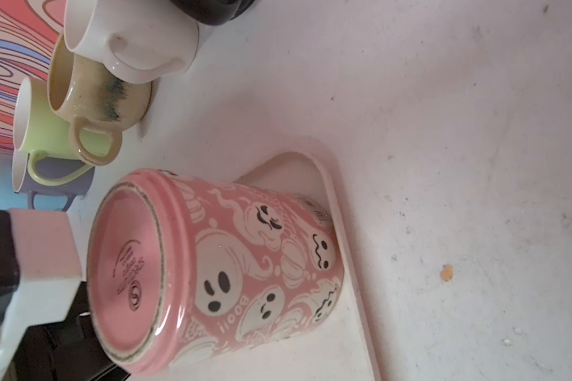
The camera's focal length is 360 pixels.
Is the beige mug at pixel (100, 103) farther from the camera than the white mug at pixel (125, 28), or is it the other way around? beige mug
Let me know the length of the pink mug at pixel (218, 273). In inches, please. 5.4
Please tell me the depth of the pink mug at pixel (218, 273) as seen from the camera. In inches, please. 5.8
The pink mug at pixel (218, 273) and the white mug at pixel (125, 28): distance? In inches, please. 9.2
